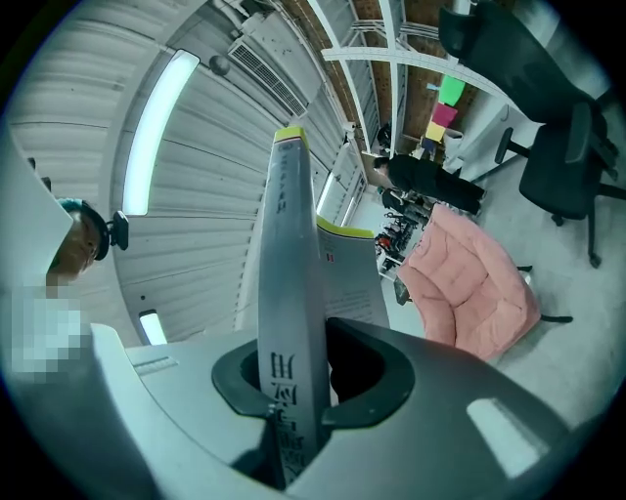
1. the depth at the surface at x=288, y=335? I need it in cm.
5.6 centimeters
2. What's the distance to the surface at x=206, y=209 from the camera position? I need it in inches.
58.7 inches
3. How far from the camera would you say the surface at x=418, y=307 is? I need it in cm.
84.3 centimeters
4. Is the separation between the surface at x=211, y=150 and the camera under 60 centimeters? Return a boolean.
false
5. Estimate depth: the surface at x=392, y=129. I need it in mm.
1400 millimeters
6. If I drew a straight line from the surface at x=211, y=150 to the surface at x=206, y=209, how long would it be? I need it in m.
0.669 meters
